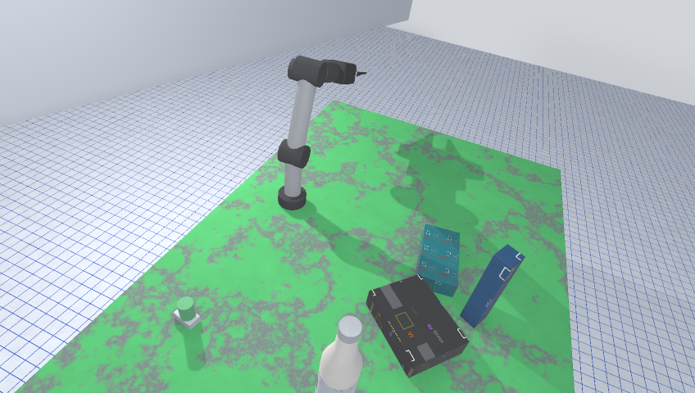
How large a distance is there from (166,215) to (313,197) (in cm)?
109.9

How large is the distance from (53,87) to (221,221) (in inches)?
82.57

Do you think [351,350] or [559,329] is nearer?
[351,350]

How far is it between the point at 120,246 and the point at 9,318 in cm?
42.0

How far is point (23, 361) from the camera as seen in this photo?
4.067 ft

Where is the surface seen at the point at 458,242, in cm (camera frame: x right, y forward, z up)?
(26.2, 90.2, -10.9)

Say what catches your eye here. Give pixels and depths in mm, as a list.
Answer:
- box (492,285): 697 mm
- bottle (341,359): 509 mm

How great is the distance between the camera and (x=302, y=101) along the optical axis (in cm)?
83.1

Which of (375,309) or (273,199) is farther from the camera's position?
(273,199)

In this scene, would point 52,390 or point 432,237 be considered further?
point 432,237

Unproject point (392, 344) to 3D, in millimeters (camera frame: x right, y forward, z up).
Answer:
(84, 707, -274)

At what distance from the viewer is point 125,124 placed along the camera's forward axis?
233.7 cm

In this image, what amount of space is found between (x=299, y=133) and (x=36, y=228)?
1494 millimetres

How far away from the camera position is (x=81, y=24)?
2214 mm

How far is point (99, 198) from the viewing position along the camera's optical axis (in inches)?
72.20

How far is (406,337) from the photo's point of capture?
0.688 m

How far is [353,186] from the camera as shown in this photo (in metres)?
1.078

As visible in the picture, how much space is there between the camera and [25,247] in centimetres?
157.0
